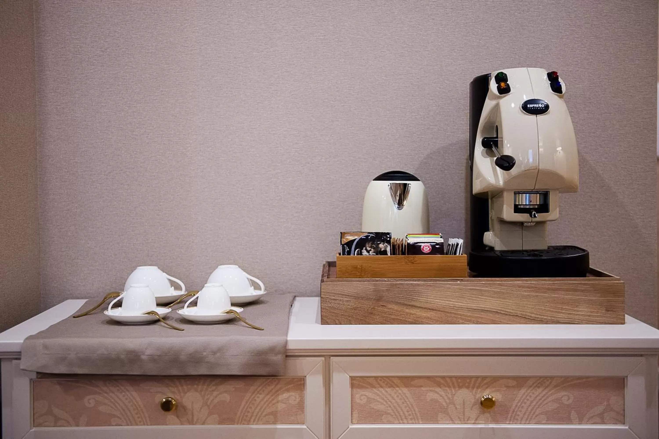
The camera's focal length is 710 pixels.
Find the distance between the white espresso cup located at (153, 280) and the camera. In metres, please. Return JSON.
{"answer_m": 1.4}
closer one? the beige fabric runner located at (165, 344) / the electric kettle located at (396, 205)
Return JSON.
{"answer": "beige fabric runner"}
Test: the electric kettle located at (396, 205) width greater than 0.19 metres? Return JSON.
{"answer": false}
